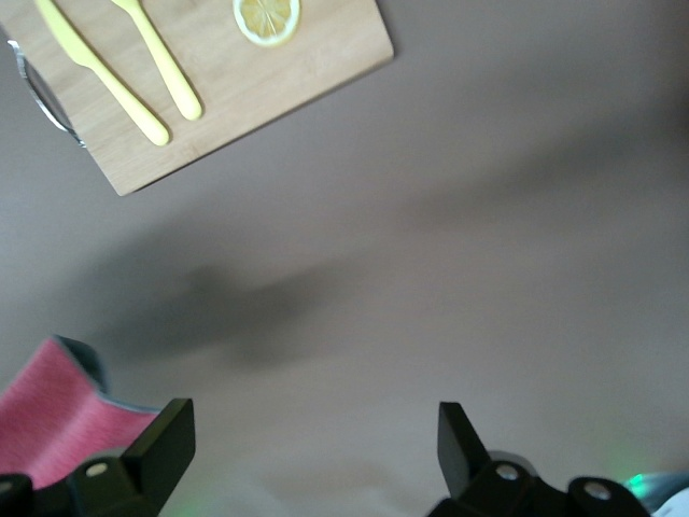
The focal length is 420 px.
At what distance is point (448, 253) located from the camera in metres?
0.452

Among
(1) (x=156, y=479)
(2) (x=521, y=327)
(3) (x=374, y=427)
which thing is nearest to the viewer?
(1) (x=156, y=479)

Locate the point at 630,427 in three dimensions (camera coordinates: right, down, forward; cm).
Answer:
(35.6, 21.0, 51.9)

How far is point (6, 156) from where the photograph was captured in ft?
1.559

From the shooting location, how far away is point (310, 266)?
1.584 ft

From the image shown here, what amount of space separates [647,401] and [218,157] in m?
0.576

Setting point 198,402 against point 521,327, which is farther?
point 198,402

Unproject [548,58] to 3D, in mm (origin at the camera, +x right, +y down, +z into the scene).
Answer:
(176, -176, 360)

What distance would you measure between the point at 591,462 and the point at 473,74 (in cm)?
52.0

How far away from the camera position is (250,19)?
368mm

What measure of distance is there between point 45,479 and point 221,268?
25.3 cm

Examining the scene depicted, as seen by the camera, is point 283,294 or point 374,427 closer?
point 283,294

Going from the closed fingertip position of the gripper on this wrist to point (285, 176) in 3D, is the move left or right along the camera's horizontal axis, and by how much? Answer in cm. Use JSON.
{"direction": "left", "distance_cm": 5.4}

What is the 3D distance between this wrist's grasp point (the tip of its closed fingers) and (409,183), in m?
0.304

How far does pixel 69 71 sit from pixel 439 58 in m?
0.360

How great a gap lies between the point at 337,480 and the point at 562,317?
0.415 metres

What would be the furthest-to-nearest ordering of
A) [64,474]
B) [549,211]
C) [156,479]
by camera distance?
1. [549,211]
2. [64,474]
3. [156,479]

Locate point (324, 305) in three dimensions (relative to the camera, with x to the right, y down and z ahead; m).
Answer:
(-0.027, 0.054, 0.502)

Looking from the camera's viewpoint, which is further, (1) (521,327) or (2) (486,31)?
(1) (521,327)

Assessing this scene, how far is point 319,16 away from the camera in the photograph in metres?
0.360

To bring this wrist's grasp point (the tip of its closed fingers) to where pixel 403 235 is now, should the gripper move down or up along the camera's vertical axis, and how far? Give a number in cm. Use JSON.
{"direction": "up", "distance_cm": 8.7}

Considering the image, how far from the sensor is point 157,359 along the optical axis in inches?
22.76

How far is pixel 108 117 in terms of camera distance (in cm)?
42.3

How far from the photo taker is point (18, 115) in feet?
1.482

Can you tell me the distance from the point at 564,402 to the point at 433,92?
16.00 inches

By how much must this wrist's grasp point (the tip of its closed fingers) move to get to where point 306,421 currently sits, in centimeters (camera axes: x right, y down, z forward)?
(-4.7, 17.0, 42.7)

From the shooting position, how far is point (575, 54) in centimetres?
35.6
